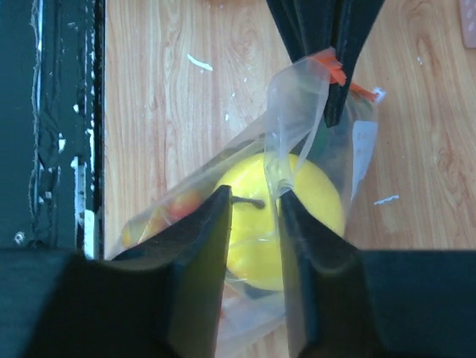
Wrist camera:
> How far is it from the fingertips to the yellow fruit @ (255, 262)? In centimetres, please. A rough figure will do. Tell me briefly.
4 cm in a straight line.
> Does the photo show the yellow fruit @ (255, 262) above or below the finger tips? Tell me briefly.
The yellow fruit @ (255, 262) appears below the finger tips in the photo.
